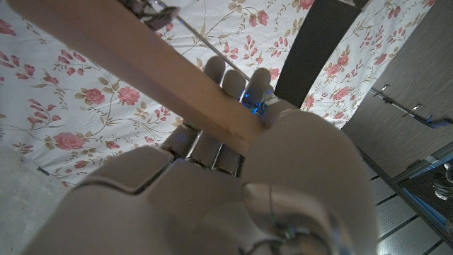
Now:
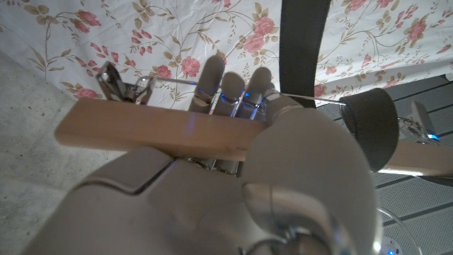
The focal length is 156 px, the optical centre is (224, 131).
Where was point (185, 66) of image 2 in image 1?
[123, 94]
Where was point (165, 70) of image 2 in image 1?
[98, 94]
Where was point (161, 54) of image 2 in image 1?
[95, 78]
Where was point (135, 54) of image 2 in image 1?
[60, 72]
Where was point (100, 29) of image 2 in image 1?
[12, 38]
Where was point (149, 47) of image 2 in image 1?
[81, 69]
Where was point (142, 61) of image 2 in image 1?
[69, 81]
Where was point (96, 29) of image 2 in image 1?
[7, 37]
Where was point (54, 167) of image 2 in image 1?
out of view
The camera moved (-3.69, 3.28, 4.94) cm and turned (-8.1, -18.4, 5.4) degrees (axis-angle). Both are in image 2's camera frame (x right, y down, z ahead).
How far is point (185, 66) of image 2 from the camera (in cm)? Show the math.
Match in image 1: (123, 94)
Lens distortion: small, but non-square pixels can throw off triangulation
Depth by eye ≈ 49.2 cm
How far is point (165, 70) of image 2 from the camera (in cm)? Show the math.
Match in image 1: (98, 94)
Lens distortion: small, but non-square pixels can throw off triangulation
Depth by eye ≈ 49.1 cm
